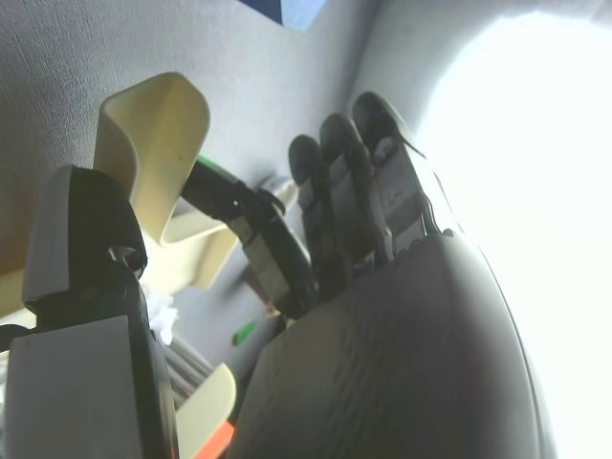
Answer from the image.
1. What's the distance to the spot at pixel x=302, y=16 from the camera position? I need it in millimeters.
I'd estimate 130mm.
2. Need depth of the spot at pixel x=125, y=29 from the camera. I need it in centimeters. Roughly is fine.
About 11cm from the camera.
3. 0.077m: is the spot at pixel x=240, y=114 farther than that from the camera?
Yes
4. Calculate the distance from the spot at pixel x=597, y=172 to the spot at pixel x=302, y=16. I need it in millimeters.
224mm or so.
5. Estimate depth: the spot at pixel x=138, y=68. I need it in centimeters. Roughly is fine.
The camera is 13cm from the spot at pixel x=138, y=68.
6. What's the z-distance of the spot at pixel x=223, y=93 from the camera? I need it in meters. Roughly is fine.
Roughly 0.17m.
